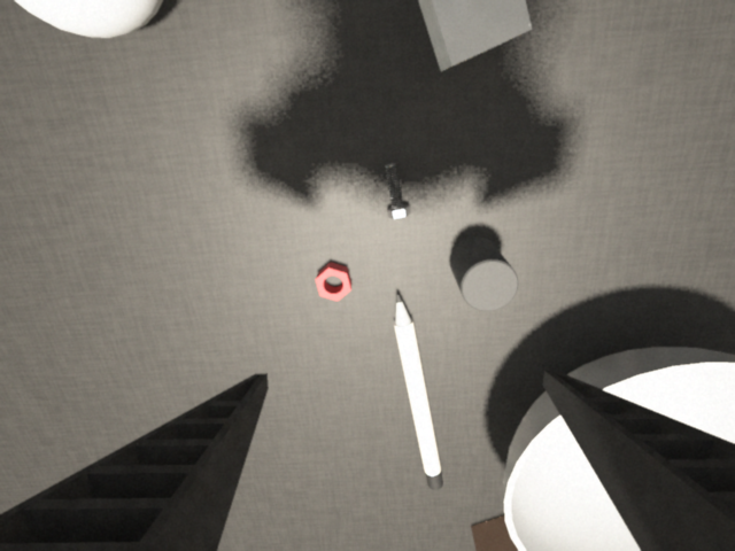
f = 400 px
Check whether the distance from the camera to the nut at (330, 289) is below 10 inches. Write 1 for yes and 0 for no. 1
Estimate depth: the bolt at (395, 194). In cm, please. 18.5 centimetres
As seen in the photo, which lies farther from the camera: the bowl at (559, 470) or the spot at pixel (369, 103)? the bowl at (559, 470)
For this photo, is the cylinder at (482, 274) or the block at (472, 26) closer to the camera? the block
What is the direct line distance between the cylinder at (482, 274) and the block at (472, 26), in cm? 9.2 centimetres
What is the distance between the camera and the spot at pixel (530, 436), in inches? 7.2 inches
